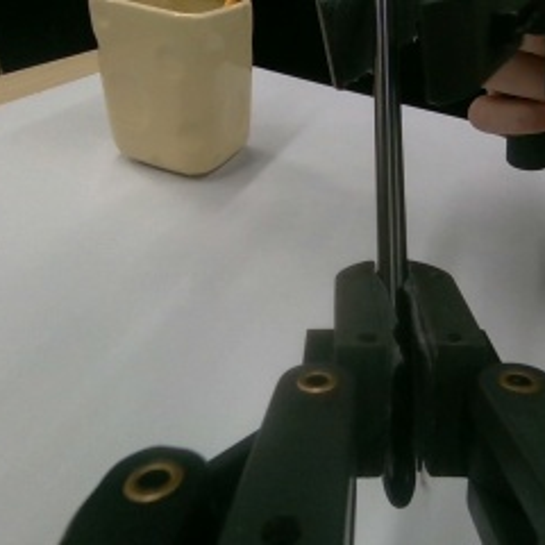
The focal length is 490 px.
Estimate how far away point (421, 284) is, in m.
0.101
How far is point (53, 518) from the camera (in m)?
0.169
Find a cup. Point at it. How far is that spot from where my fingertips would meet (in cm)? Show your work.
Where the fingertips would meet: pixel (385, 305), depth ≈ 11.4 cm
Cup: pixel (173, 42), depth ≈ 29.5 cm
Forward = object depth − fingertip depth = 29.5 − 11.4 = 18.1 cm
Right of the fingertips ≈ -11.2 cm
Down from the fingertips ≈ -14.6 cm
Straight-line distance = √(forward² + right² + down²) = √(18.1² + (-11.2)² + (-14.6)²) = 25.8 cm
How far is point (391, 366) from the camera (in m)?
0.081
